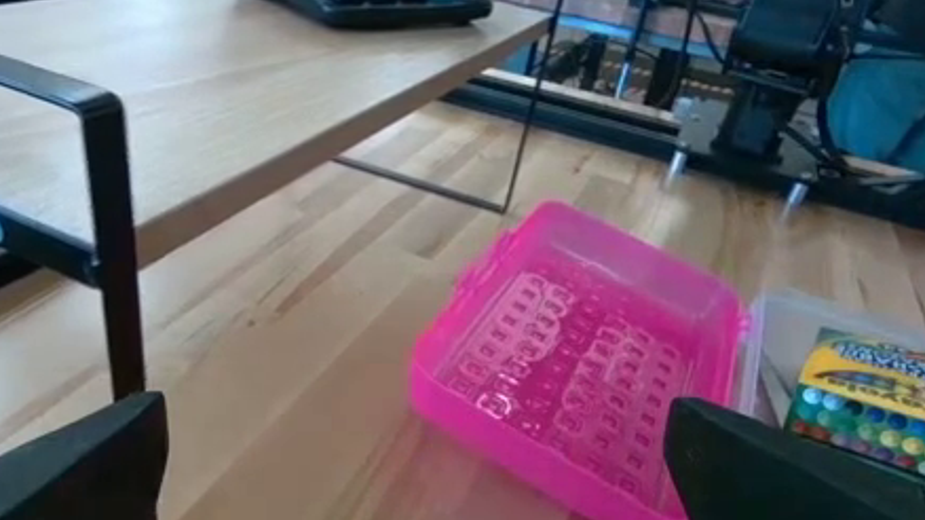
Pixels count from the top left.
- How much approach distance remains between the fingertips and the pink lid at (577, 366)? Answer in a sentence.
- I'd say 0.220 m.
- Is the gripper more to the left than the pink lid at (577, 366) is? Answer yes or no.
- yes
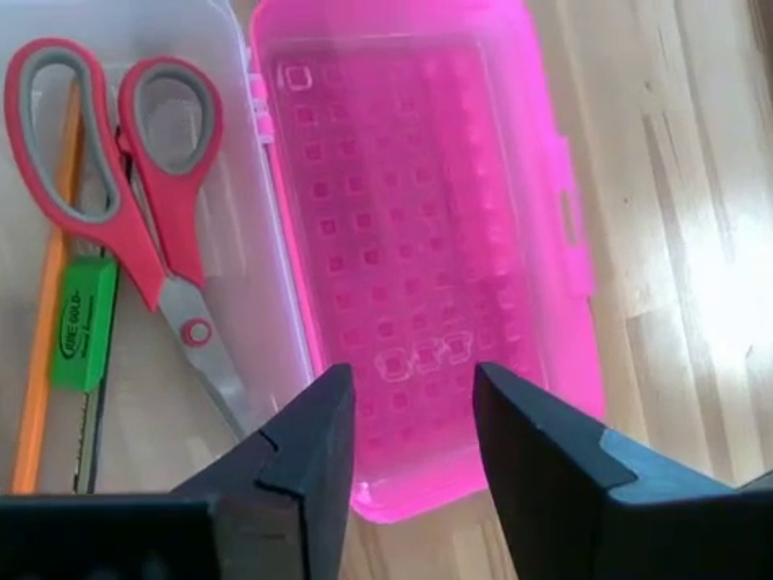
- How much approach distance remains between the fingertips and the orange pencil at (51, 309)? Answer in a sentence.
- I'd say 0.085 m.
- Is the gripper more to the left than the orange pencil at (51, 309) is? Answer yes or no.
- no
